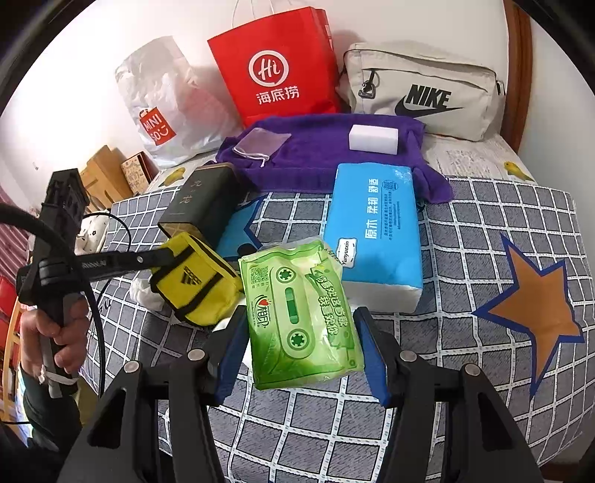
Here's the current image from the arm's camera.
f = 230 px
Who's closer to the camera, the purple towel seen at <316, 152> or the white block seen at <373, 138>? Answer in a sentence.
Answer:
Comparing how far the purple towel seen at <316, 152> and the white block seen at <373, 138> are from the camera, the nearer is the white block.
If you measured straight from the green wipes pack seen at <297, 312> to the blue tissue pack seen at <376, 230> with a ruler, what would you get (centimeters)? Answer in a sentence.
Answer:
The direct distance between the green wipes pack seen at <297, 312> and the blue tissue pack seen at <376, 230> works out to 11.4 cm.
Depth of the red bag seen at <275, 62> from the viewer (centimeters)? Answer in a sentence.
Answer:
The red bag seen at <275, 62> has a depth from the camera of 32.8 cm.
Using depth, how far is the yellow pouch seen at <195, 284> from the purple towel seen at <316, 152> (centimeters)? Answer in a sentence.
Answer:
Going straight from the yellow pouch seen at <195, 284> to the purple towel seen at <316, 152> covers 29.3 cm.
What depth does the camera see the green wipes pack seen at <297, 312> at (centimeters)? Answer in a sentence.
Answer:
Relative to the camera, the green wipes pack seen at <297, 312> sits at a depth of 10.0 cm.
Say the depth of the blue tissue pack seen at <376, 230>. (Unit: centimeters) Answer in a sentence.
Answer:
Relative to the camera, the blue tissue pack seen at <376, 230> sits at a depth of 18.3 cm.
